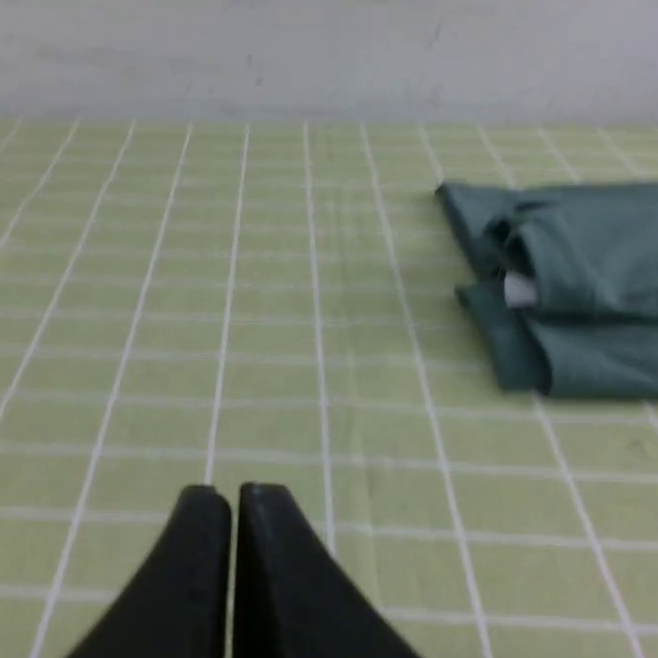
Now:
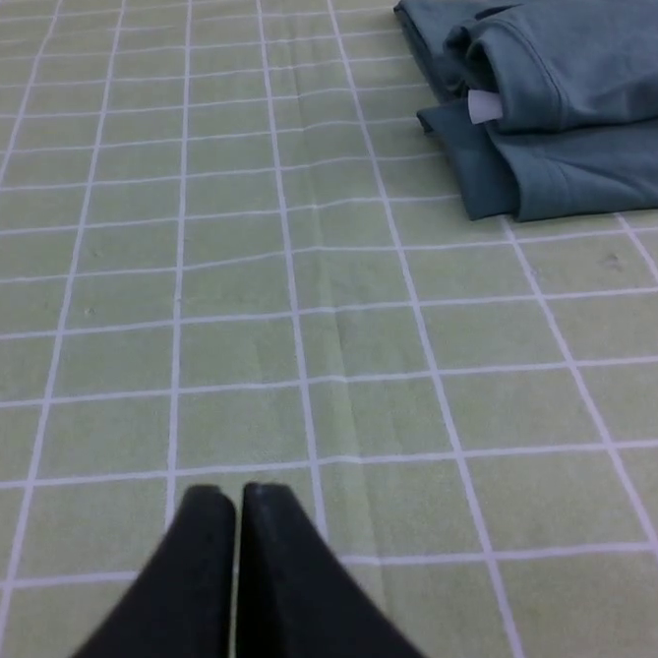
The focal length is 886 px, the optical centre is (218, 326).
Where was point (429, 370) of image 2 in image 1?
[455, 531]
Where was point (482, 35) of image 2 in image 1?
[521, 228]
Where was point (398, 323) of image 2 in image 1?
[427, 481]
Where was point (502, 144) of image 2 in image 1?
[535, 326]
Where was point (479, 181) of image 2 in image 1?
[511, 357]
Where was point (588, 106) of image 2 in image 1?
[620, 303]
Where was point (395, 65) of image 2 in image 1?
[435, 240]
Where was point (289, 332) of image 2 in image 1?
[319, 478]
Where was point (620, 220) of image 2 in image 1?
[647, 410]
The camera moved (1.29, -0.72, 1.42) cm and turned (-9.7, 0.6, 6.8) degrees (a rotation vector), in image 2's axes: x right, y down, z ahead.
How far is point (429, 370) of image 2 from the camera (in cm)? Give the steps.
In image 1: (455, 531)
Lens distortion: small
Without the rotation = (455, 531) rotated by (9.7, -0.6, -6.8) degrees = (453, 350)
Disparity in x = 453 − 429 = 24 px
Pixels from centre = 453 − 218 = 235 px
Depth = (focal length × move right − pixels from centre × move ahead) ÷ disparity = (886 × 1.29 − 235 × 1.42) ÷ 24 = (1142.94 − 333.7) ÷ 24 = 809.24 ÷ 24 = 33.7 cm
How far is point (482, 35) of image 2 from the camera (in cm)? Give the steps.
In image 1: (521, 228)
Lens distortion: small
Without the rotation = (521, 228) rotated by (9.7, -0.6, -6.8) degrees = (499, 36)
Disparity in x = 499 − 482 = 17 px
Pixels from centre = 499 − 218 = 281 px
Depth = (focal length × move right − pixels from centre × move ahead) ÷ disparity = (886 × 1.29 − 281 × 1.42) ÷ 17 = (1142.94 − 399.02) ÷ 17 = 743.92 ÷ 17 = 43.8 cm
